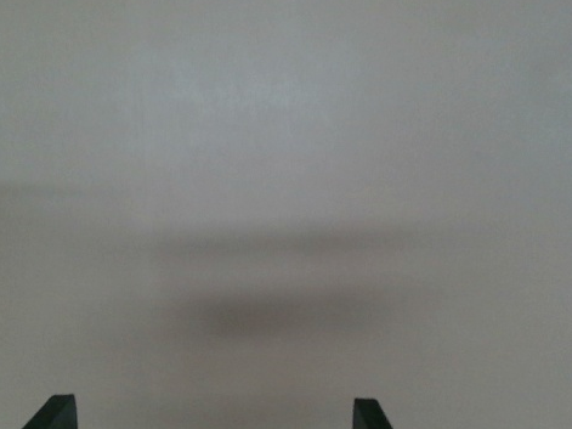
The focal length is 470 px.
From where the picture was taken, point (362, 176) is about 0.532 metres away.
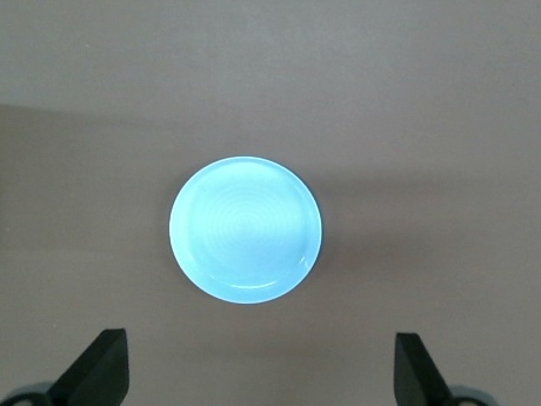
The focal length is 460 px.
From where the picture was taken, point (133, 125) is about 0.557 metres away.
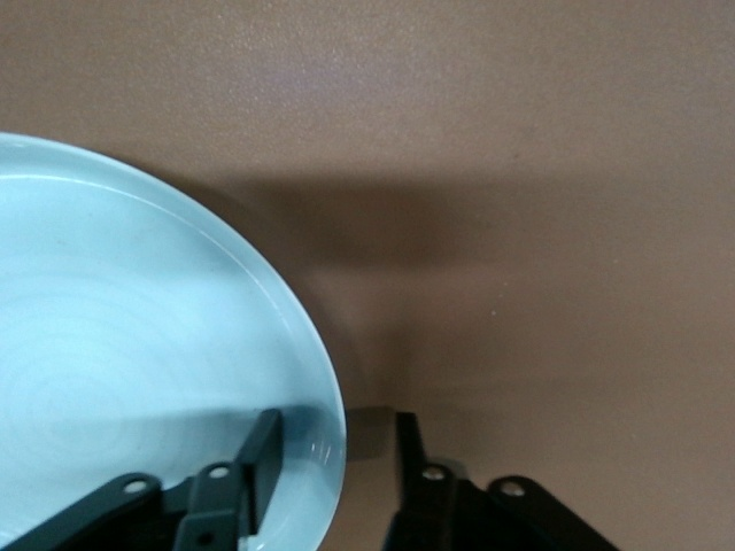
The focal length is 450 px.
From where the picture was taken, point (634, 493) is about 0.170 metres away.
